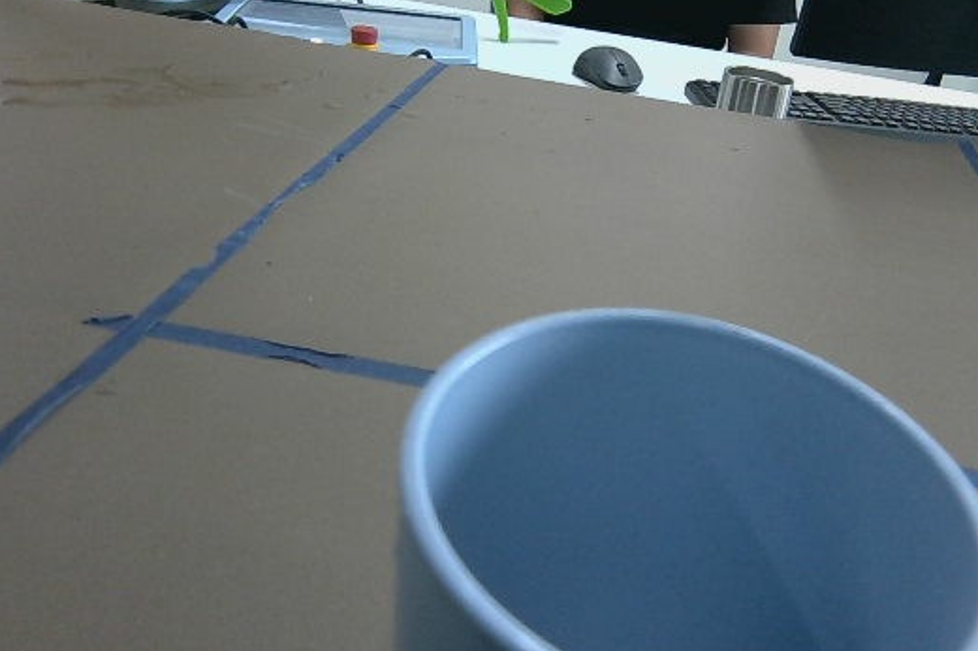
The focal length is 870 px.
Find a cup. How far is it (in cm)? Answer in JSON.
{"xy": [642, 488], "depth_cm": 15.0}
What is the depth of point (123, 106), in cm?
49.5
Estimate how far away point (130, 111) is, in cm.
48.7
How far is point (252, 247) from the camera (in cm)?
36.7
